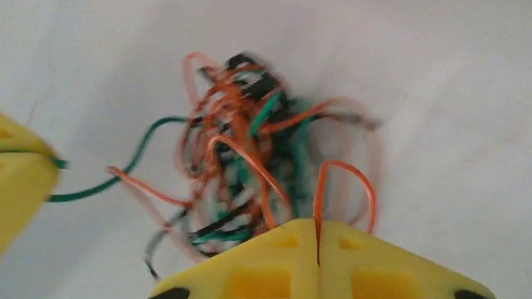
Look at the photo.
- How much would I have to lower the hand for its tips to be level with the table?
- 9.8 centimetres
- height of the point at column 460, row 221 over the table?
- 0.0 centimetres
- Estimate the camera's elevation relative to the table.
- 18.5 centimetres
